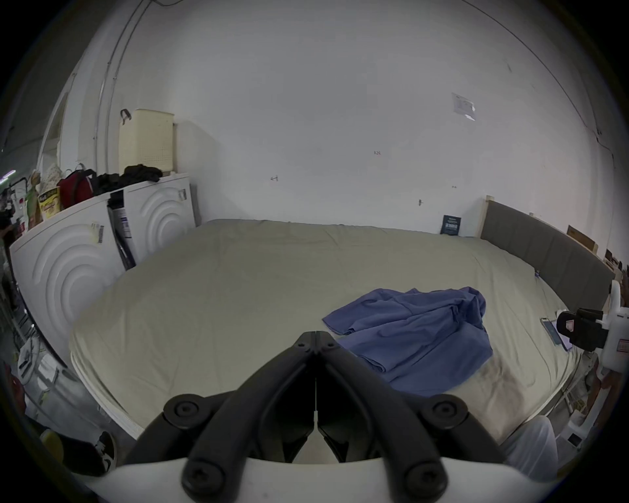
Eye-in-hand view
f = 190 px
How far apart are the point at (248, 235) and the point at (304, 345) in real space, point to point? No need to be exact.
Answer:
Estimated: 89cm.
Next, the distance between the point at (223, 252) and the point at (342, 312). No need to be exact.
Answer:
They're about 54cm apart.
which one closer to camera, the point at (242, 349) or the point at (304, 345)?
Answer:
The point at (304, 345) is the nearer one.
